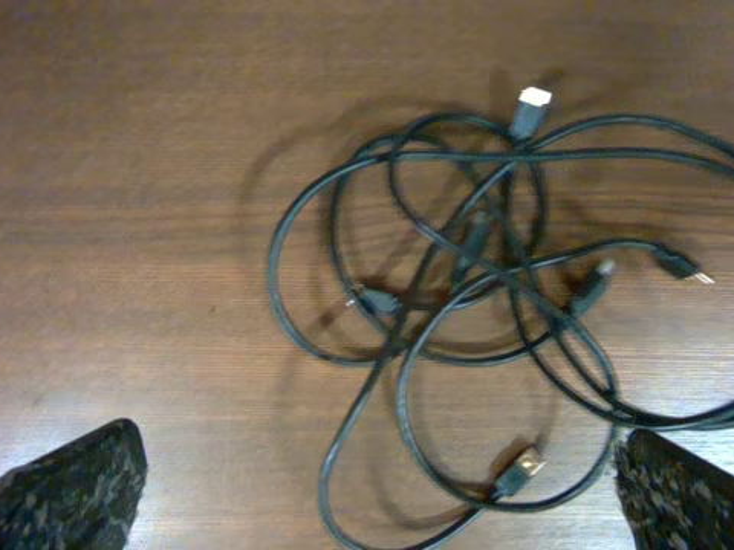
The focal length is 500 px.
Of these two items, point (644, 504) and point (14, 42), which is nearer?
point (644, 504)

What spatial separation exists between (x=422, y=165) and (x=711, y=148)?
0.18 m

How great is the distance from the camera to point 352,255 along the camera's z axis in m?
0.30

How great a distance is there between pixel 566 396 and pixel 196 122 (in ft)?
0.93

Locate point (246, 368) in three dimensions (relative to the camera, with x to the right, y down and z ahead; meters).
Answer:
(-0.073, 0.058, 0.310)

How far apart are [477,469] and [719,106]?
0.892ft

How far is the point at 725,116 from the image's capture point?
11.59 inches

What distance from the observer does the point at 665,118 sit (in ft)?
0.97

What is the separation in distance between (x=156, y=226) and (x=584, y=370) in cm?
27.5

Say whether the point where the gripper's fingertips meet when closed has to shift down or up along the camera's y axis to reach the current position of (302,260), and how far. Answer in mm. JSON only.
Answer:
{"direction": "up", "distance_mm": 43}

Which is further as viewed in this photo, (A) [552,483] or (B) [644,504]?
(A) [552,483]

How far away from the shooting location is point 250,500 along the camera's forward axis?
0.31 m

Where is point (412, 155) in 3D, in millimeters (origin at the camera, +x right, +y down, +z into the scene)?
(27, -70, 289)

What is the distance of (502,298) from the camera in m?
0.30

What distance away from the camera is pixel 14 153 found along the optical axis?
309mm

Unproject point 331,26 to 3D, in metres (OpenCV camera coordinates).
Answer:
(-0.021, -0.150, 0.301)

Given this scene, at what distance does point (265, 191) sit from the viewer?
1.002ft

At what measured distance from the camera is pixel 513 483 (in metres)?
0.30

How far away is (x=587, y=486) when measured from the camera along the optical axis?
11.94 inches

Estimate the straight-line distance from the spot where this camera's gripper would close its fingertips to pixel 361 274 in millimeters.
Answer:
213

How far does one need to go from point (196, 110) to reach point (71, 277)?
12.7 centimetres

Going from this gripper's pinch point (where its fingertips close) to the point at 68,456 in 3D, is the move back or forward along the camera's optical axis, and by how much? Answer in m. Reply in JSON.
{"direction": "back", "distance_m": 0.018}

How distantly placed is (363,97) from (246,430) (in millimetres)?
217

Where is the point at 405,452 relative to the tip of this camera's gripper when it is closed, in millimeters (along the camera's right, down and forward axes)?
(21, 77, 214)

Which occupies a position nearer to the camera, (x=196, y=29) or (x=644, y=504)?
(x=644, y=504)
